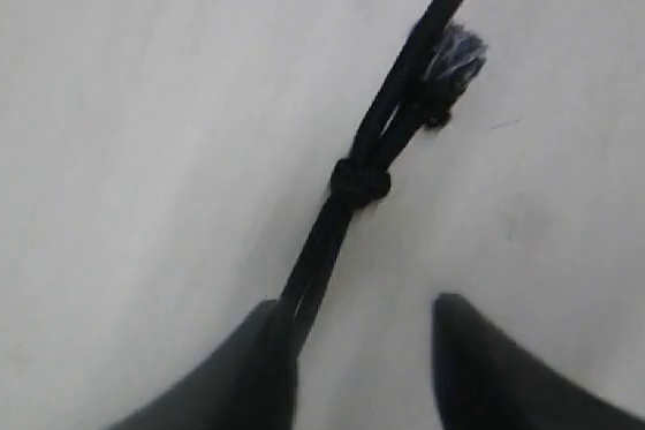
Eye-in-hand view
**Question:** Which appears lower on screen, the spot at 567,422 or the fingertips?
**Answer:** The spot at 567,422

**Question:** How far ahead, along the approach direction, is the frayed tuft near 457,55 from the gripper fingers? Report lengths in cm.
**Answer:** 9.6 cm

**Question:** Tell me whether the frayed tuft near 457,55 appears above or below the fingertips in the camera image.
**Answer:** Above

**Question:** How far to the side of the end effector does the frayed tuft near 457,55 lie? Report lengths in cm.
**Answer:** 3.2 cm to the right

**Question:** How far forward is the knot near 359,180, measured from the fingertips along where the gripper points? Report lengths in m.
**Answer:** 0.079 m

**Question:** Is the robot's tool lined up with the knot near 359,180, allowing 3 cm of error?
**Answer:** Yes

